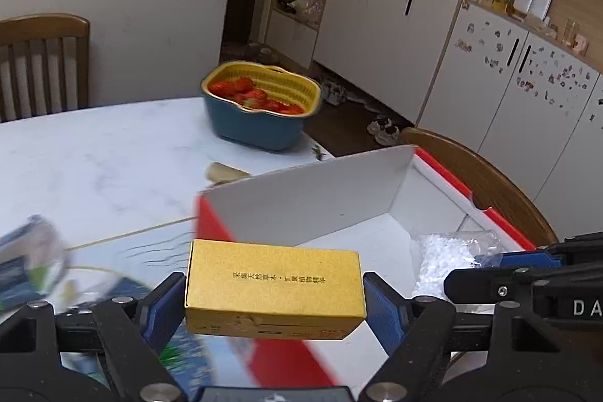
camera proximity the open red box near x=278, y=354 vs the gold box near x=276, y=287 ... The gold box
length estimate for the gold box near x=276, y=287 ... 0.066 m
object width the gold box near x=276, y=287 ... 0.037 m
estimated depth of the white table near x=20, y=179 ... 0.428 m
